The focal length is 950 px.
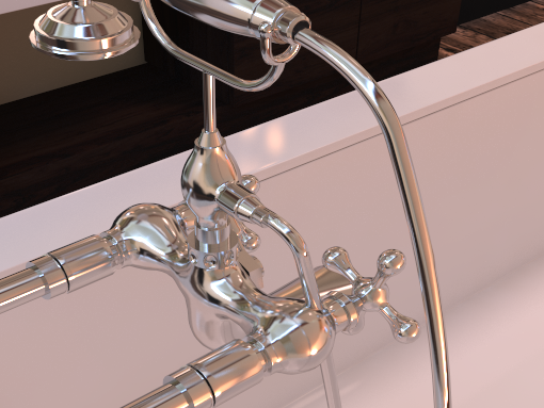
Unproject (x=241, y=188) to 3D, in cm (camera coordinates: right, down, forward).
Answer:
(-2, -1, 58)

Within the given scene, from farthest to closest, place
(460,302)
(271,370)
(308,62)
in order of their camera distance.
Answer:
(308,62) → (460,302) → (271,370)

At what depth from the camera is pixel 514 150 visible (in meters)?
1.44

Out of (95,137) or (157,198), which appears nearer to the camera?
(157,198)

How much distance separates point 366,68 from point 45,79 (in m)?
0.84

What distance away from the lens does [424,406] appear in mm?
1289

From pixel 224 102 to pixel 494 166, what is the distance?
1002mm

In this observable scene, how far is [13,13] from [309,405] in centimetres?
133

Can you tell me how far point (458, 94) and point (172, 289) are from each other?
0.48m

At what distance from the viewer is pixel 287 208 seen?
1144 millimetres

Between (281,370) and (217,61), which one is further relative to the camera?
(217,61)

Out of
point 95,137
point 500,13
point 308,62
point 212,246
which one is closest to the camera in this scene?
point 212,246

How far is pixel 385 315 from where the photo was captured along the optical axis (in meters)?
0.63

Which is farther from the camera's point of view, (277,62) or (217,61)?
(217,61)

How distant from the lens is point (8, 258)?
92 cm

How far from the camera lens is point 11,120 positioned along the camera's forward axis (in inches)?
86.2

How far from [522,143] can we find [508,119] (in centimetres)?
8

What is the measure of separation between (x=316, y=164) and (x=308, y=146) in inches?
1.0

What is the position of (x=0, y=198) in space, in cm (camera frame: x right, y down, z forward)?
(-56, -1, 198)

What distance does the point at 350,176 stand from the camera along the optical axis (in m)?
1.20

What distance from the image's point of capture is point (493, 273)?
1531 mm

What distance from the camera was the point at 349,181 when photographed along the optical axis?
1201 millimetres

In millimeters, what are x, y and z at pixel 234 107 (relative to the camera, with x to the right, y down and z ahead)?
(-89, -230, 2282)
